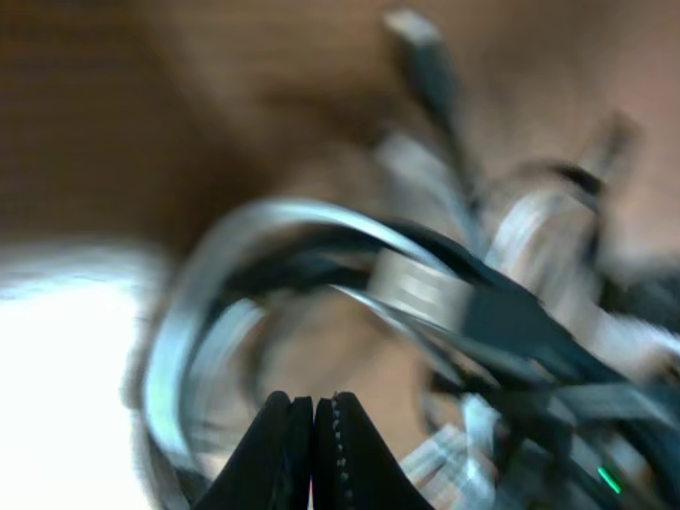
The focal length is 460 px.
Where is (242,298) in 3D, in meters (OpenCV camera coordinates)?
(-0.027, 0.012, 0.128)

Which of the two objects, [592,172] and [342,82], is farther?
[592,172]

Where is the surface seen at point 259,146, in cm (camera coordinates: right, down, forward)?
(-2.0, -2.7, 11.5)

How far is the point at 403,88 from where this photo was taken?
0.447 feet

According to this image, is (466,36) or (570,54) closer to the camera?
(466,36)

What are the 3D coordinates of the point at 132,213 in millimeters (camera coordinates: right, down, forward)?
(-47, -9, 101)

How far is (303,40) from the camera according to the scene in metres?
0.111

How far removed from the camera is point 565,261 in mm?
260

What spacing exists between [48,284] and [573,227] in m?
0.242

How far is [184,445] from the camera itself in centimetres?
13.6

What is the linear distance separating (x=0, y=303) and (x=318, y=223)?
0.258 feet

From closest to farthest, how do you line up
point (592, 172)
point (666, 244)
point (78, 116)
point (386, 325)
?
1. point (78, 116)
2. point (386, 325)
3. point (592, 172)
4. point (666, 244)

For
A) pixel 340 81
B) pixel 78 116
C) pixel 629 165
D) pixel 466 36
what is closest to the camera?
pixel 78 116

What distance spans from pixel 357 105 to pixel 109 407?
0.346 feet

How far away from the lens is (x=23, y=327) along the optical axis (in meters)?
0.096

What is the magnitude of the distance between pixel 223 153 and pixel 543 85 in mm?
134

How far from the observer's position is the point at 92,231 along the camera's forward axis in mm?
97

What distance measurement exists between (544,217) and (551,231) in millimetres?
15

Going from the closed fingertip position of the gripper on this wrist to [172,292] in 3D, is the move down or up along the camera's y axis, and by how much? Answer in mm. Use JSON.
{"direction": "up", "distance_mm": 24}

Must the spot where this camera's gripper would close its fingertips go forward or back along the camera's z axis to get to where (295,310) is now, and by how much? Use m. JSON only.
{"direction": "forward", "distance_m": 0.047}

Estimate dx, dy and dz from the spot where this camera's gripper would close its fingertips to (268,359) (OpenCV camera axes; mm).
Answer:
(-16, -1, 49)

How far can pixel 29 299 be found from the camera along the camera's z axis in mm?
94

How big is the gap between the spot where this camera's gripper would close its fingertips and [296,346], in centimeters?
5.6

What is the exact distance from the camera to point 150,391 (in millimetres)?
123

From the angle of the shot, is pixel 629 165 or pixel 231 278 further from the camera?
pixel 629 165

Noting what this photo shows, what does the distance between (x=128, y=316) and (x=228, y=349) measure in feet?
0.105

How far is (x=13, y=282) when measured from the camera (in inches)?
3.59
